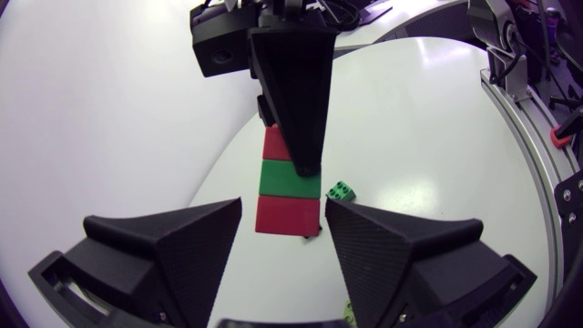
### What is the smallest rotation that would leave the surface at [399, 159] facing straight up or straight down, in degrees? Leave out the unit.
0

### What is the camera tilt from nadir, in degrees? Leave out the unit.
57

